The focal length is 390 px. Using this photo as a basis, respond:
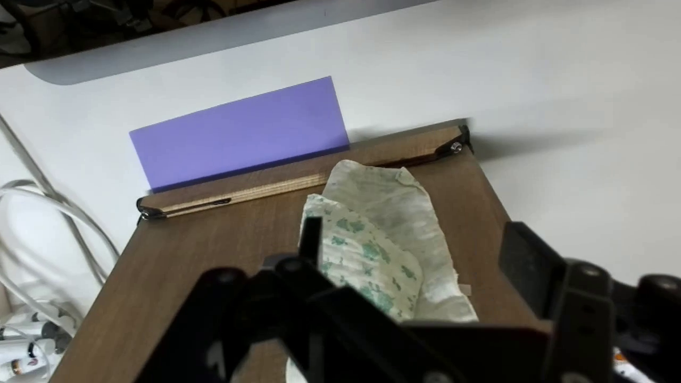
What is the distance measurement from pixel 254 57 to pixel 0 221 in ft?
1.38

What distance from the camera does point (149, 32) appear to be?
48.8cm

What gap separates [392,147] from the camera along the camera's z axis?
0.45m

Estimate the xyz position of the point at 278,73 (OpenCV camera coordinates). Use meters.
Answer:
(-0.075, -0.141, 0.458)

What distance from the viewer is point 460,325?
9.7 centimetres

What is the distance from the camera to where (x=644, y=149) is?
18.28 inches

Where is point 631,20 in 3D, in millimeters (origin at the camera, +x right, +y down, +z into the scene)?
(314, -188, 425)

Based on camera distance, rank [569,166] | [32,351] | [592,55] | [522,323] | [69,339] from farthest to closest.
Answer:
[69,339]
[32,351]
[569,166]
[592,55]
[522,323]

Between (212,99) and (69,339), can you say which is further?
(69,339)

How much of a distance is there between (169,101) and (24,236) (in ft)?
0.96

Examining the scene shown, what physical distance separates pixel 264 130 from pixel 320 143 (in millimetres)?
70

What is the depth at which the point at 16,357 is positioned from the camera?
523 millimetres

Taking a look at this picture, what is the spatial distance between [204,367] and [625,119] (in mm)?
533

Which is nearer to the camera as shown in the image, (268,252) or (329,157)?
(268,252)

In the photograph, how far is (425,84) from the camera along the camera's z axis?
45.3 centimetres

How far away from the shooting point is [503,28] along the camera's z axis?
43.2 cm

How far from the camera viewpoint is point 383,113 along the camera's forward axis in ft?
1.52

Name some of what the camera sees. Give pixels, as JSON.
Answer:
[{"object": "cloth", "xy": [394, 207]}]
